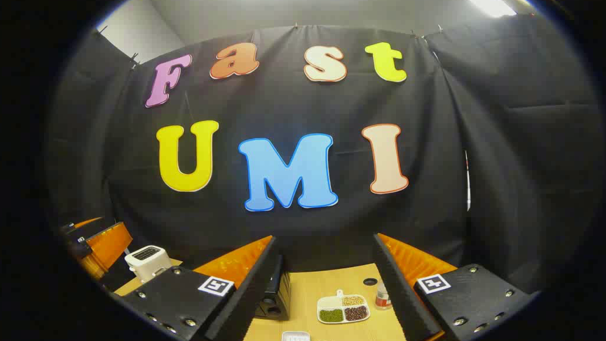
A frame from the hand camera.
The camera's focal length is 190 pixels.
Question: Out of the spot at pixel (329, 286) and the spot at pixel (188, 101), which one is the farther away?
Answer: The spot at pixel (188, 101)

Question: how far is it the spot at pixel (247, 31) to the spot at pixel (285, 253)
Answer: Around 46.1 inches

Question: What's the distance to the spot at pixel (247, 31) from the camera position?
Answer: Around 25.9 inches

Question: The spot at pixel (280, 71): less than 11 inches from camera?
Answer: Nope

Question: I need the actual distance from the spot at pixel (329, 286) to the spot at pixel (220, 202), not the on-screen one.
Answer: Around 21.4 inches

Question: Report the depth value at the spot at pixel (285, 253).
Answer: Around 26.8 inches

